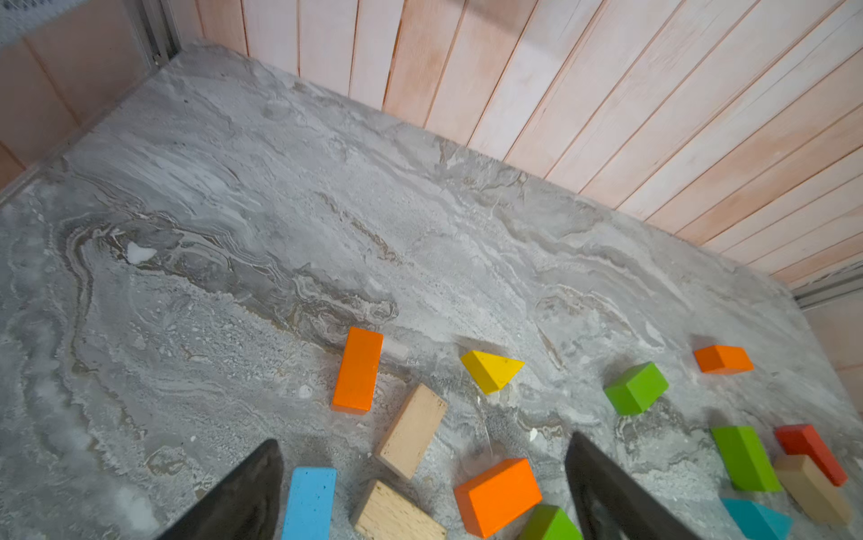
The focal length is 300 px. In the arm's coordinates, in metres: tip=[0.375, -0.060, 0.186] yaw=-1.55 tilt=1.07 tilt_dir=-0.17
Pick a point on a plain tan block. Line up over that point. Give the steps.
Plain tan block: pixel (409, 437)
Going straight down, the gripper lands at: (353, 467)
Error right in the picture ≈ 0.035 m
Error up in the picture ≈ 0.018 m
Picture right, in the arm's axes = (cos(yaw), sin(yaw)) = (cos(-1.55), sin(-1.55)) = (0.021, -1.000)
Picture up, in the arm's axes = (-sin(yaw), cos(yaw)) = (1.000, 0.021)
Move = error right · picture right + error up · picture up = 0.035 · (0.021, -1.000) + 0.018 · (1.000, 0.021) = (0.019, -0.035) m
New position = tip + move = (0.375, -0.060) + (0.019, -0.035) = (0.394, -0.095) m
Length of the move = √(0.019² + (-0.035)²) = 0.040 m
Lined up before the move (within 0.02 m)? 0.040 ≥ 0.02, so no
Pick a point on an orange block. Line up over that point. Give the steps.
Orange block: pixel (501, 493)
Going straight down, the gripper lands at: (353, 467)
Error right in the picture ≈ 0.110 m
Error up in the picture ≈ -0.016 m
Picture right, in the arm's axes = (cos(yaw), sin(yaw)) = (cos(-1.55), sin(-1.55)) = (0.021, -1.000)
Picture up, in the arm's axes = (-sin(yaw), cos(yaw)) = (1.000, 0.021)
Move = error right · picture right + error up · picture up = 0.110 · (0.021, -1.000) + (-0.016) · (1.000, 0.021) = (-0.014, -0.110) m
New position = tip + move = (0.375, -0.060) + (-0.014, -0.110) = (0.361, -0.170) m
Length of the move = √((-0.014)² + (-0.110)²) = 0.111 m
Lined up before the move (within 0.02 m)? 0.111 ≥ 0.02, so no
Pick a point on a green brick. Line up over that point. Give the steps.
Green brick: pixel (744, 456)
Going straight down, the gripper lands at: (353, 467)
Error right in the picture ≈ 0.411 m
Error up in the picture ≈ 0.010 m
Picture right, in the arm's axes = (cos(yaw), sin(yaw)) = (cos(-1.55), sin(-1.55)) = (0.021, -1.000)
Picture up, in the arm's axes = (-sin(yaw), cos(yaw)) = (1.000, 0.021)
Move = error right · picture right + error up · picture up = 0.411 · (0.021, -1.000) + 0.010 · (1.000, 0.021) = (0.019, -0.411) m
New position = tip + move = (0.375, -0.060) + (0.019, -0.411) = (0.394, -0.471) m
Length of the move = √(0.019² + (-0.411)²) = 0.411 m
Lined up before the move (within 0.02 m)? 0.411 ≥ 0.02, so no
